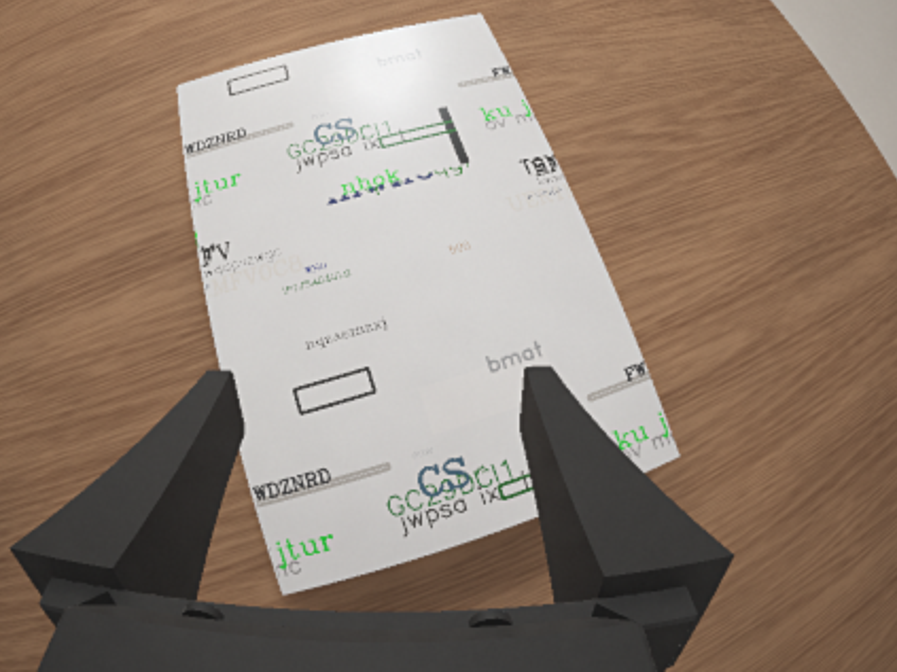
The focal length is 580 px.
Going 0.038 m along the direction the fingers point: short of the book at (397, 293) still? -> yes
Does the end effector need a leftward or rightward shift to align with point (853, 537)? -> right
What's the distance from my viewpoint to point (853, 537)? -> approx. 0.199 m
